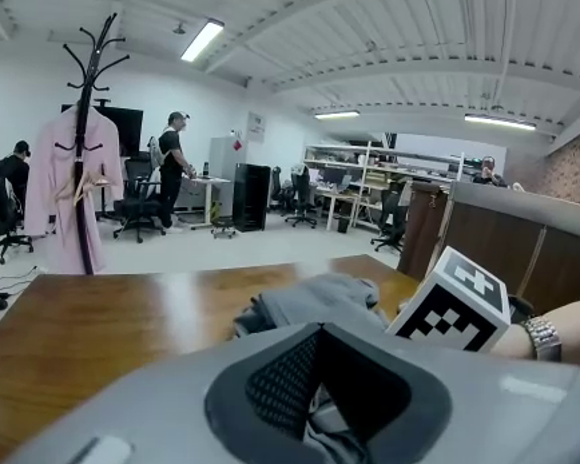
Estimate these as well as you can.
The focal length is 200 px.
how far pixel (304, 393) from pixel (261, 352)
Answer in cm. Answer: 4.0
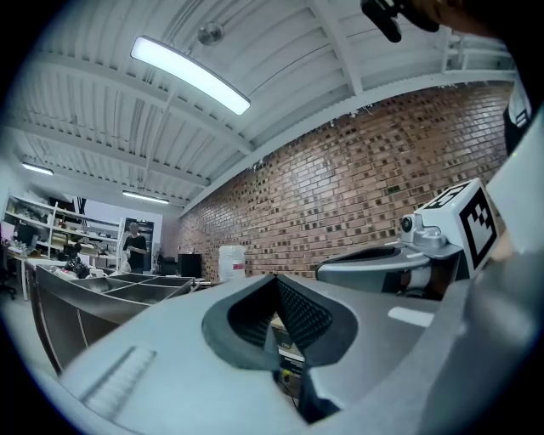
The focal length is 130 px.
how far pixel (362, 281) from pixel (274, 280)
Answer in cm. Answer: 6.9
